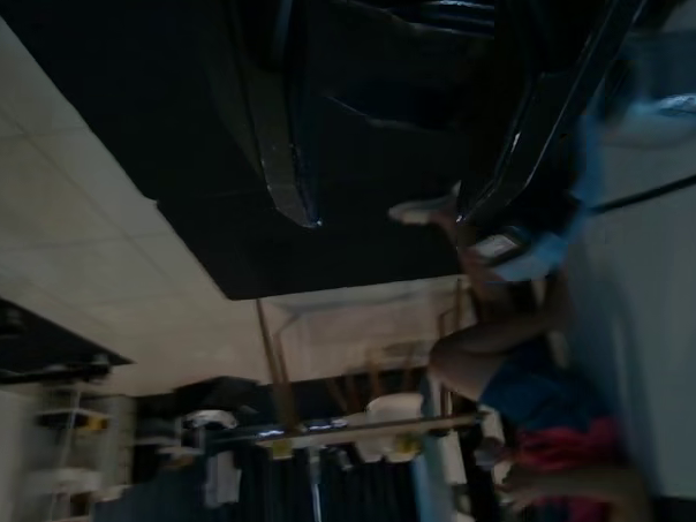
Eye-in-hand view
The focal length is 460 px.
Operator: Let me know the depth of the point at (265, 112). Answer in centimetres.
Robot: 7.5 cm, roughly.
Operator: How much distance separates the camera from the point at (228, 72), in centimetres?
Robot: 7.0 cm from the camera.
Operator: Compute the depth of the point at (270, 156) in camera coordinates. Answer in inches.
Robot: 3.2 in from the camera.
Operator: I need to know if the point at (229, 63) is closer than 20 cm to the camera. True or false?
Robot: True
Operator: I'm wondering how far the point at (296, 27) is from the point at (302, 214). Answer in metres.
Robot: About 0.041 m apart.
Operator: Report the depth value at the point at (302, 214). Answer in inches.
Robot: About 4.0 in from the camera.
